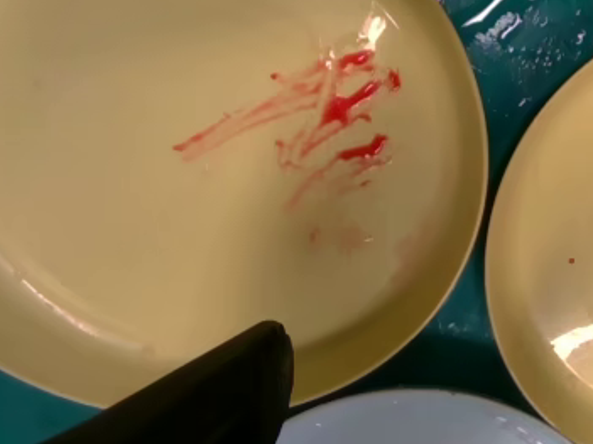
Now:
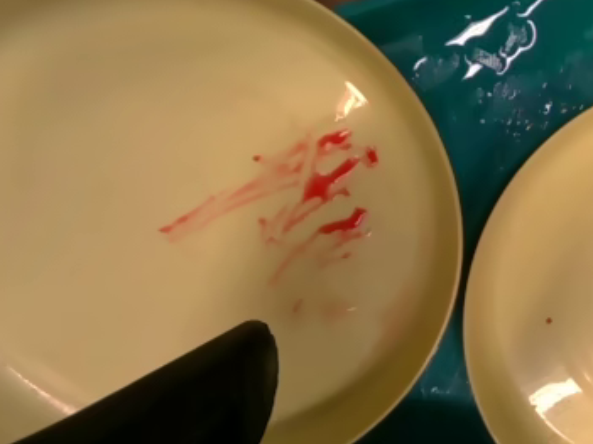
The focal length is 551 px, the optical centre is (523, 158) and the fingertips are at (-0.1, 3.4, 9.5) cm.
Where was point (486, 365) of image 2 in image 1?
[507, 305]
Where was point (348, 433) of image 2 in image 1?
[365, 363]
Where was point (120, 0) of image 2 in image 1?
out of view
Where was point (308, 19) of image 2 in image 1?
out of view
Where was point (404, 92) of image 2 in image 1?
[433, 11]
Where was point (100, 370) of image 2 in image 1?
[117, 291]
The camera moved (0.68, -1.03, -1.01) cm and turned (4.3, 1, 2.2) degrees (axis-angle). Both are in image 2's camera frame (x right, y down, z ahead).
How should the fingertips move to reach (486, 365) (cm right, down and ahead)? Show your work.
In image 1: (507, 305)
Lens distortion: small
With the camera's turn undone = (507, 305) rotated by (-4.3, -1, -2.2) degrees = (503, 351)
Disparity in x = 503 - 486 = 17 px
Pixels from centre = 503 - 523 = -20 px
Depth = (focal length * move right - pixels from centre * move ahead) / disparity = (551 * 0.68 - (-20) * (-1.01)) / 17 = (374.68 - 20.2) / 17 = 354.48 / 17 = 20.9 cm
Right of the camera = (x - centre x) * depth / focal length = (486 - 523) * 20.9 / 551 = -1.4 cm
Down from the camera = (y - centre y) * depth / focal length = (365 - 158) * 20.9 / 551 = 7.9 cm
From the fingertips = (right, down, depth) - fingertips = (-1.4, 7.9, 20.9) - (-0.1, 3.4, 9.5) = (-1.3, 4.5, 11.4) cm
Between the fingers? no
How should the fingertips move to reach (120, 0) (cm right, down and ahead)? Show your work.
In image 1: out of view, so can't triangulate
Depth ≈ 17.2 cm
Right of the camera ≈ -12.8 cm
Down from the camera ≈ -5.0 cm
From the fingertips = (right, down, depth) - fingertips = (-12.8, -5.0, 17.2) - (-0.1, 3.4, 9.5) = (-12.7, -8.4, 7.7) cm
Between the fingers? no
